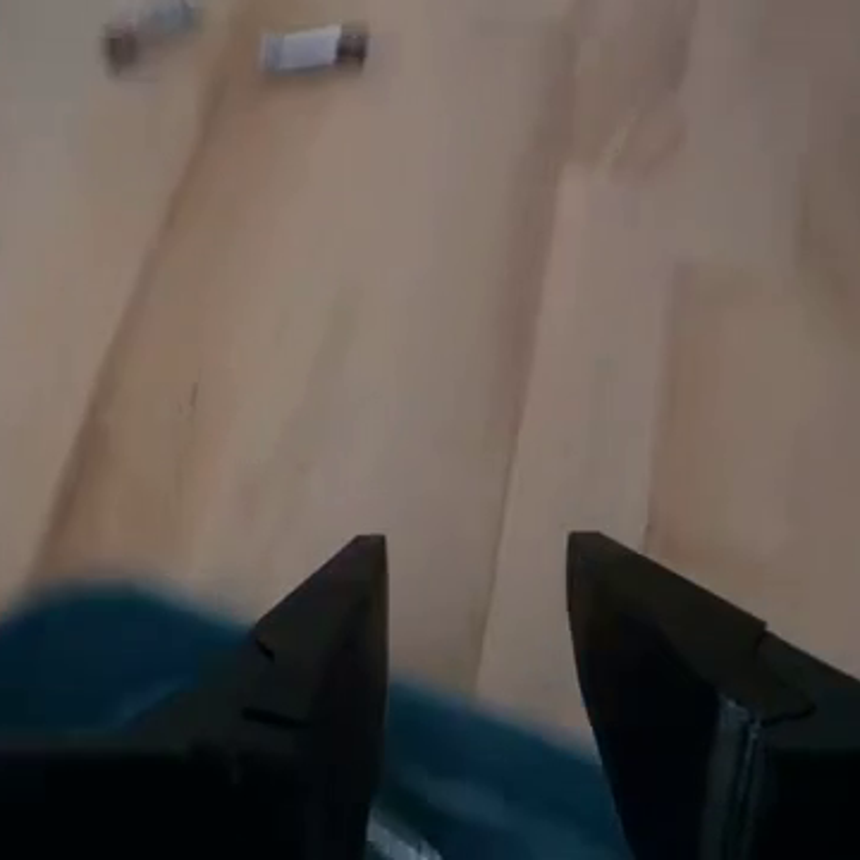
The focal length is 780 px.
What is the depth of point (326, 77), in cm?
30.2
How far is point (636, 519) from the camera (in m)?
0.249
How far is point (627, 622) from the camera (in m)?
0.081
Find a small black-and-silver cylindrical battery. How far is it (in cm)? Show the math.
Location: (328, 46)
Edge pixels: (260, 54), (367, 43)
Span in the image = √((367 − 260)² + (54 − 43)²) = 108 px
True span ≈ 4.2 cm
Distance from the camera = focal length × true span / span in the image = 780 × 4.2 / 108 = 30.3 cm
